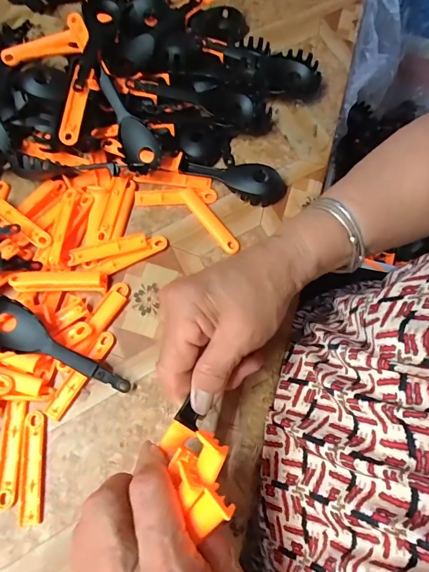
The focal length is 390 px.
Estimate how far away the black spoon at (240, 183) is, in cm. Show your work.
Edge pixels: (183, 161), (274, 204)
True size parallel to the image plane ≈ 9.5 cm
Size in the image = √((274 - 183)² + (204 - 161)²) = 101 px
Depth = focal length × true size / size in the image = 390 × 9.5 / 101 = 36.7 cm
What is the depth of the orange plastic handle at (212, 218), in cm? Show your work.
Edge pixels: (182, 188), (236, 252)
True size parallel to the image plane ≈ 7.7 cm
Size in the image = √((236 - 182)² + (252 - 188)²) = 84 px
Depth = focal length × true size / size in the image = 390 × 7.7 / 84 = 35.8 cm
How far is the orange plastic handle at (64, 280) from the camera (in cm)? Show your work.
Edge pixels: (8, 281), (107, 281)
True size parallel to the image plane ≈ 8.4 cm
Size in the image = 107 - 8 = 99 px
Depth = focal length × true size / size in the image = 390 × 8.4 / 99 = 33.1 cm
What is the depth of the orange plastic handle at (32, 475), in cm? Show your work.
Edge pixels: (34, 410), (30, 526)
True size parallel to the image plane ≈ 8.5 cm
Size in the image = √((34 - 30)² + (526 - 410)²) = 116 px
Depth = focal length × true size / size in the image = 390 × 8.5 / 116 = 28.6 cm
